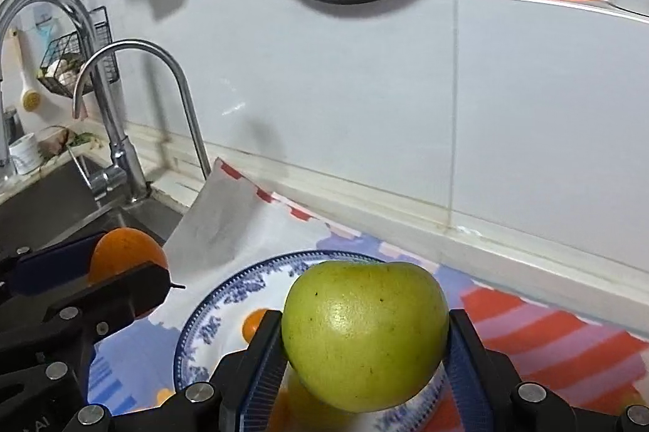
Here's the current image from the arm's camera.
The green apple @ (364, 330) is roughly 0.047 metres across.
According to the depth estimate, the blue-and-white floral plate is 0.301 metres from the camera.
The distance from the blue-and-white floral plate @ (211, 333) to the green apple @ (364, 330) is 0.254 metres.
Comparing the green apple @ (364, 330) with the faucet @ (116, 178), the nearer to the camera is the green apple.
